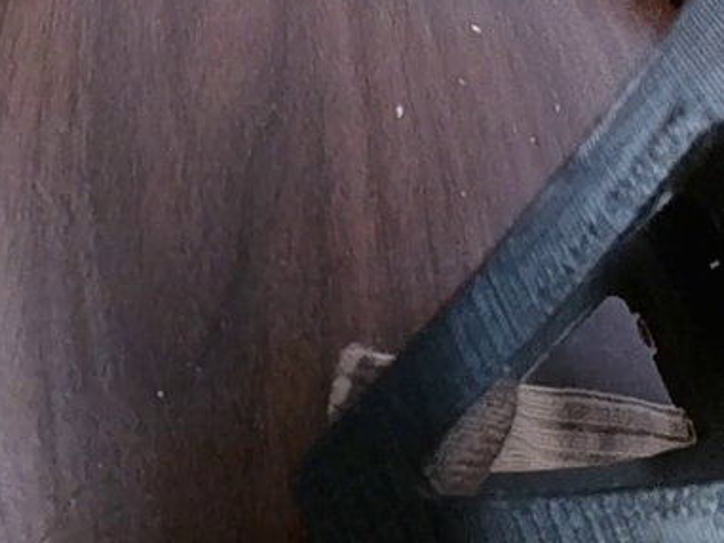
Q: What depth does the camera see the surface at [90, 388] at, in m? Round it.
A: about 0.09 m
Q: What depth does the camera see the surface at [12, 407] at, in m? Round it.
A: about 0.09 m
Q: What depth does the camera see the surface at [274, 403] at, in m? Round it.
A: about 0.11 m
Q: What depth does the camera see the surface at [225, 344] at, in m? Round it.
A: about 0.11 m
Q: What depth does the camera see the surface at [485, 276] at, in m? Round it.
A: about 0.07 m
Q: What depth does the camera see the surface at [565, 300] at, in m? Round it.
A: about 0.06 m
